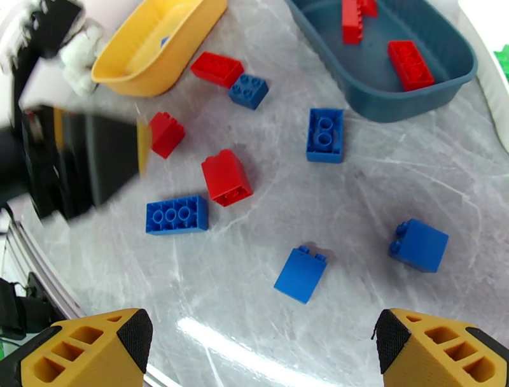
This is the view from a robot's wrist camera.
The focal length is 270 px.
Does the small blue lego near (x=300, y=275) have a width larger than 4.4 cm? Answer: no
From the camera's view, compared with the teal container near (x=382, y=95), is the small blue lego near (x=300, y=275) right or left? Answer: left
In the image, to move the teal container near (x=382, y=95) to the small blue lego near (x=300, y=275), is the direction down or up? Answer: down
